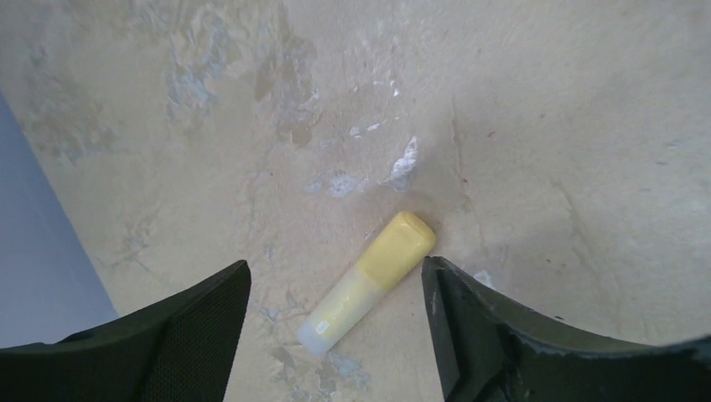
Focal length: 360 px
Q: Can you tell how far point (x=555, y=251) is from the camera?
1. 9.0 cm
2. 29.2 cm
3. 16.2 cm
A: 3
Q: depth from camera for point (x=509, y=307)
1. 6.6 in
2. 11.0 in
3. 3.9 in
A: 3
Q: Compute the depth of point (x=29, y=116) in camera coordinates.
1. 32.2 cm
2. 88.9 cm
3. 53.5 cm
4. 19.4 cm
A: 1
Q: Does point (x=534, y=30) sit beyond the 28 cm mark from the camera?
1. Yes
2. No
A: 2
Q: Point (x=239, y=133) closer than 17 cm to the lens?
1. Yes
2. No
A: 2
